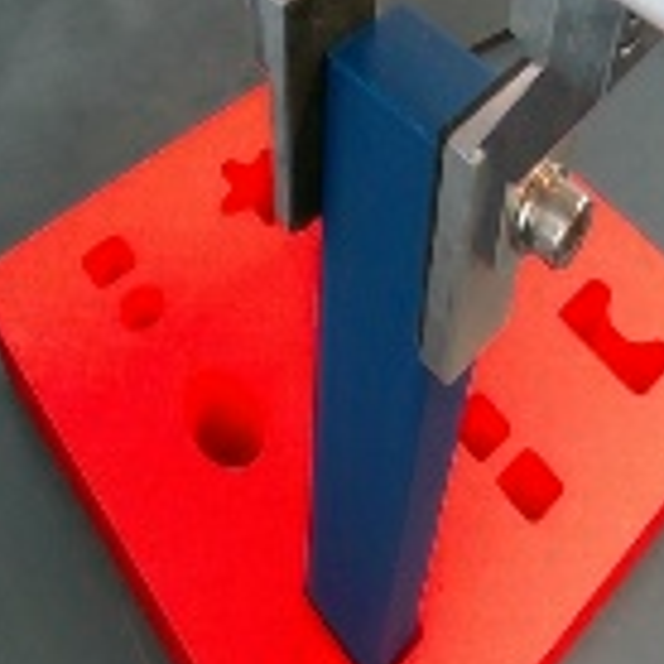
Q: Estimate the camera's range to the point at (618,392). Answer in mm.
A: About 287 mm.
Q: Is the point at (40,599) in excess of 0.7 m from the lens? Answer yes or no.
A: No.
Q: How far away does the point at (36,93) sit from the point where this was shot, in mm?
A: About 365 mm.
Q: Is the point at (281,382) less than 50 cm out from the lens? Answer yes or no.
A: Yes.
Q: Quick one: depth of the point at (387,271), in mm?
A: About 148 mm.
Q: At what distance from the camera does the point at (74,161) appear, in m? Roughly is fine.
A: About 0.38 m.
